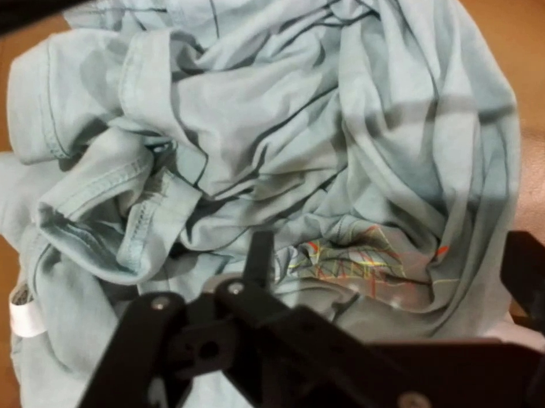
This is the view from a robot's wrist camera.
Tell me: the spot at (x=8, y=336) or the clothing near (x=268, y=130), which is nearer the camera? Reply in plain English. Measured from the camera, the closer of the spot at (x=8, y=336) and the clothing near (x=268, y=130) is the clothing near (x=268, y=130).
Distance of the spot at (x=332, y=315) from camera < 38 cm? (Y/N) Y
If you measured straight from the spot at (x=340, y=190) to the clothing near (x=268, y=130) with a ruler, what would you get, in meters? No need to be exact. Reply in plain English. Measured in 3D, the distance from the spot at (x=340, y=190) to the clothing near (x=268, y=130) is 0.05 m.
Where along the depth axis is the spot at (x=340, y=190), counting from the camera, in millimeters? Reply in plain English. Along the camera's viewing axis, the spot at (x=340, y=190) is 227 mm out.
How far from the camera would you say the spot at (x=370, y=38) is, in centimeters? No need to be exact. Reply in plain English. The spot at (x=370, y=38) is at a depth of 21 cm.
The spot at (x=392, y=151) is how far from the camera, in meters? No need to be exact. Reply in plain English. The estimated depth of the spot at (x=392, y=151) from the camera is 0.21 m.
